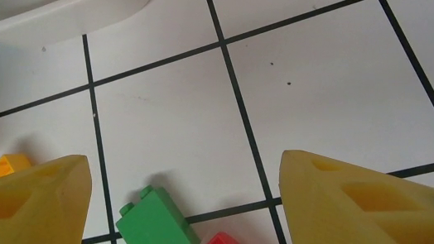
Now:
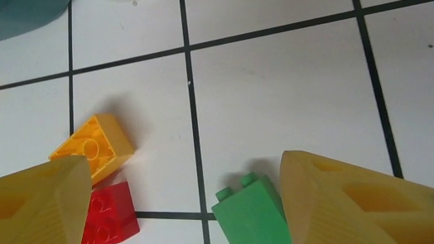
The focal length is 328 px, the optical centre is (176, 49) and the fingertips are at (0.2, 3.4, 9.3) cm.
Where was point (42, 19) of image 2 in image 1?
out of view
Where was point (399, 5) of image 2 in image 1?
[249, 35]
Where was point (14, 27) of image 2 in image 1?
out of view
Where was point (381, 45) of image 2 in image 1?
[240, 67]
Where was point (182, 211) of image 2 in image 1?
[94, 235]
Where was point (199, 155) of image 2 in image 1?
[105, 178]
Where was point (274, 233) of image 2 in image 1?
[168, 235]
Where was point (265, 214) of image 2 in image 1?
[160, 220]
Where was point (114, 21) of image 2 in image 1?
[25, 66]
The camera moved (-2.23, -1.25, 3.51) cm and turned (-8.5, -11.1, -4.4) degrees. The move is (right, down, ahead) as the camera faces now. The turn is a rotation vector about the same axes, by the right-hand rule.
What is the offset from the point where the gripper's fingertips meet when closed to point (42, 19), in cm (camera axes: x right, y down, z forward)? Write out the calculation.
In image 1: out of view, so can't triangulate
Depth by eye ≈ 25.6 cm
Right of the camera = (x - centre x) * depth / focal length = (42 - 176) * 25.6 / 328 = -10.5 cm
Down from the camera = (y - centre y) * depth / focal length = (19 - 49) * 25.6 / 328 = -2.3 cm
From the fingertips = (right, down, depth) - fingertips = (-10.5, -2.3, 25.6) - (0.2, 3.4, 9.3) = (-10.7, -5.7, 16.3) cm
Between the fingers? no
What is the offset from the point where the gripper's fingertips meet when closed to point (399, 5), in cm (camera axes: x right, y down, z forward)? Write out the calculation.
In image 1: (249, 35)
Lens distortion: small
Corrected for the turn = (249, 35) rotated by (8.5, 11.1, 4.4) degrees = (325, -8)
Parallax in x = 325 - 399 = -74 px
Pixels from centre = 325 - 176 = 149 px
Depth = (focal length * move right - pixels from centre * move ahead) / parallax = (328 * (-2.23) - 149 * 3.51) / (-74) = (-731.44 - 522.99) / (-74) = -1254.43 / (-74) = 17.0 cm
Right of the camera ≈ 11.8 cm
Down from the camera ≈ -2.3 cm
From the fingertips = (right, down, depth) - fingertips = (11.8, -2.3, 17.0) - (0.2, 3.4, 9.3) = (11.6, -5.7, 7.7) cm
Between the fingers? no
